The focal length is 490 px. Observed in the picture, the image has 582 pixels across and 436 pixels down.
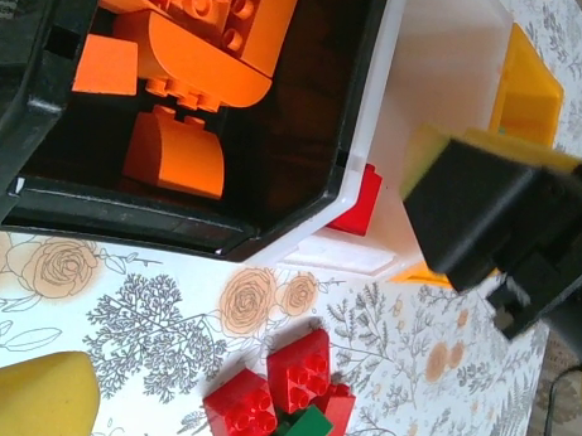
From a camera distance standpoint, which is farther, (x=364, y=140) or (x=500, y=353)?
(x=500, y=353)

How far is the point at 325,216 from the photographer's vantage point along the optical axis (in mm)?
213

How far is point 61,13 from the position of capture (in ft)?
0.394

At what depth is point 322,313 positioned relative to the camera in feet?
1.096

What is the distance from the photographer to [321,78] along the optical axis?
208 millimetres

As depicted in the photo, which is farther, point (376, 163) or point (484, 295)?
point (484, 295)

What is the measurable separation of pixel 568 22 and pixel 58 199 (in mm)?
620

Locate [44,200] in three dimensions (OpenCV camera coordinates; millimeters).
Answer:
(-78, -6, 162)

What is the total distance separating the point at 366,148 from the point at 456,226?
5.0 centimetres

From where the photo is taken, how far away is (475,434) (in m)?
0.571

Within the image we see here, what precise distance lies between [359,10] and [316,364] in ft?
0.674

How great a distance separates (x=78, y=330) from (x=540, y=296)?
0.190 meters

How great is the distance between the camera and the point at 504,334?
188 mm

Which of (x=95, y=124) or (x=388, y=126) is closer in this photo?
(x=95, y=124)

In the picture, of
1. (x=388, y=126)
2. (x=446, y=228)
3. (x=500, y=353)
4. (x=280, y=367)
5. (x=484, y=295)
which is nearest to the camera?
(x=446, y=228)

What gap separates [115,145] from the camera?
21.5 centimetres

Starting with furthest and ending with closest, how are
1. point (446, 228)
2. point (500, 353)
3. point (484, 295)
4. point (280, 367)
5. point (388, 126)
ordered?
point (500, 353) → point (484, 295) → point (388, 126) → point (280, 367) → point (446, 228)

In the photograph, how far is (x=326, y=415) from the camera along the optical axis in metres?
0.332

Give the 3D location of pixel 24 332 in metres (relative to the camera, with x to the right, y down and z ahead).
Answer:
(-0.106, 0.045, 0.207)

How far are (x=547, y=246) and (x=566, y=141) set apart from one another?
54.0 cm

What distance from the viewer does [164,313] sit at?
250 millimetres

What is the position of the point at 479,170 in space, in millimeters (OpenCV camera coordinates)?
(73, -18, 184)
